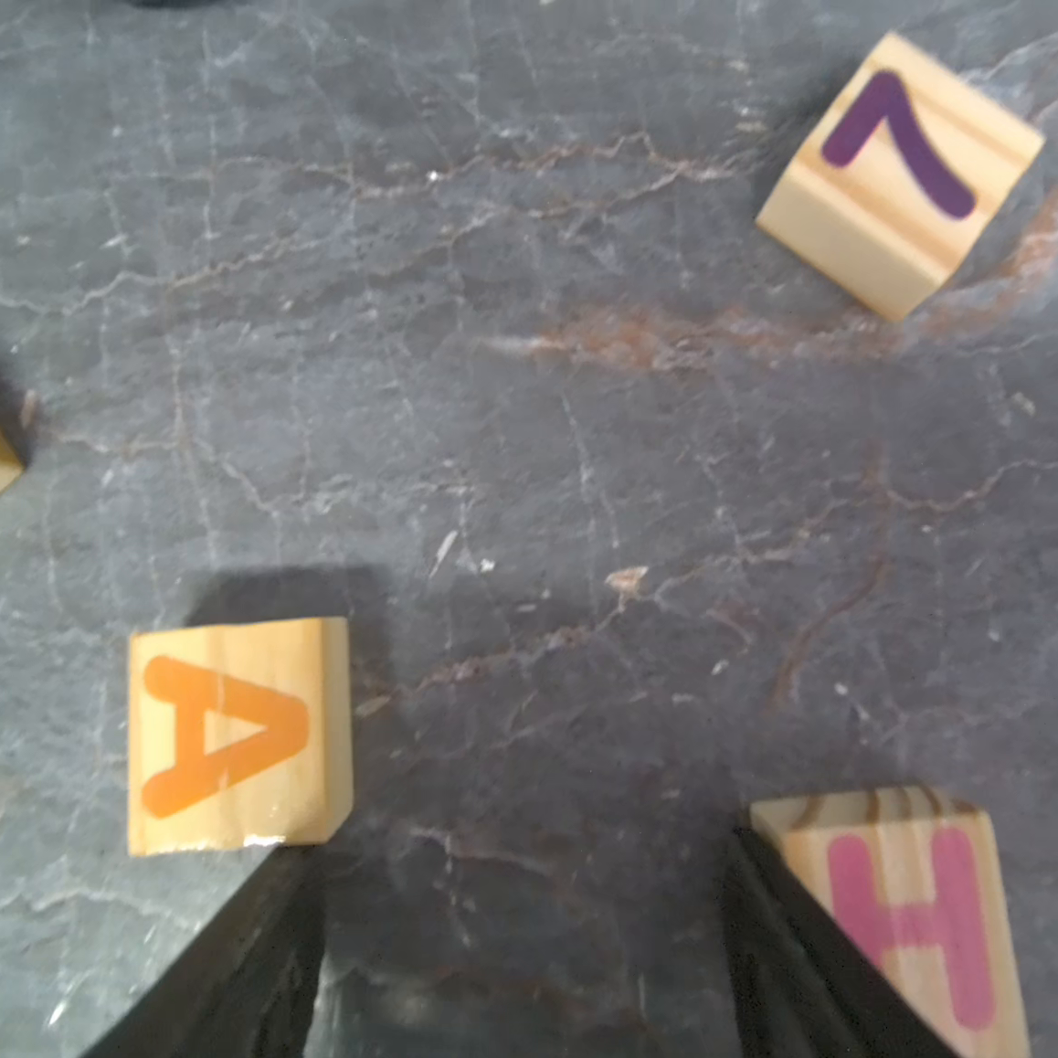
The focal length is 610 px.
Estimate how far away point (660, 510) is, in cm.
10.7
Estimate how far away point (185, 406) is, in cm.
11.2
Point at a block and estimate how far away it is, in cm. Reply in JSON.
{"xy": [900, 176], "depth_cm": 9.8}
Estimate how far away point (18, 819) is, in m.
0.10
